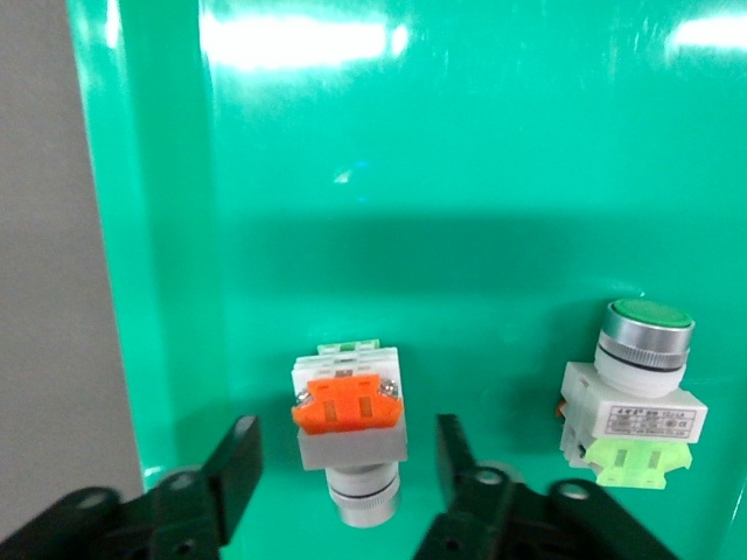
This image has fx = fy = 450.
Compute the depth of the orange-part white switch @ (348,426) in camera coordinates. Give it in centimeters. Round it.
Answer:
~15 centimetres
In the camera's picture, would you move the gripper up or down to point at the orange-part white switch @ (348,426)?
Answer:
up
